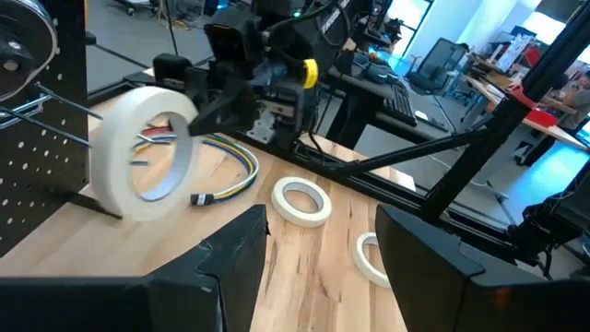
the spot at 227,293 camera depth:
6.4 cm.
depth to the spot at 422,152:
60.0 cm.
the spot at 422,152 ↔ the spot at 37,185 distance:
60.4 cm.
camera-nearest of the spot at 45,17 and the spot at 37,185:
The spot at 45,17.
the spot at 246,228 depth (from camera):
8.5 cm.
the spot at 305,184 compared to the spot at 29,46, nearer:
The spot at 29,46.
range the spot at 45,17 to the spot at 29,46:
1.2 cm.
